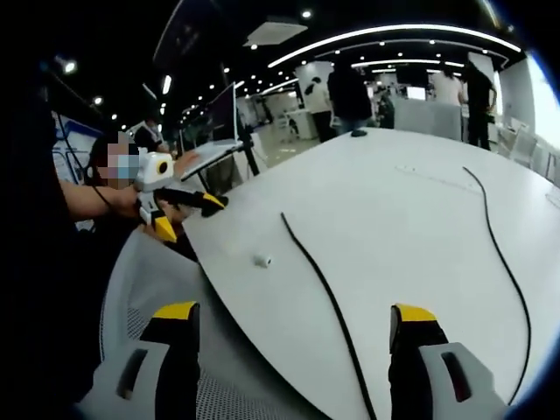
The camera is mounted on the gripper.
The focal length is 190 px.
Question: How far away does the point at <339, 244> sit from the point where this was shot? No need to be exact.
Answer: Roughly 32 cm from the viewpoint.

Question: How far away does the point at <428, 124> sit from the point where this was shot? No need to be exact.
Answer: Roughly 76 cm from the viewpoint.

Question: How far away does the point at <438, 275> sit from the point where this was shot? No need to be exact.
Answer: Roughly 20 cm from the viewpoint.

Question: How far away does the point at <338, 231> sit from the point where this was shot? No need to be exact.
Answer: Roughly 35 cm from the viewpoint.

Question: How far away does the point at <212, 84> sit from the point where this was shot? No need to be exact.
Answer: Roughly 354 cm from the viewpoint.

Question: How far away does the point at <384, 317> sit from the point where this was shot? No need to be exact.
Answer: Roughly 19 cm from the viewpoint.

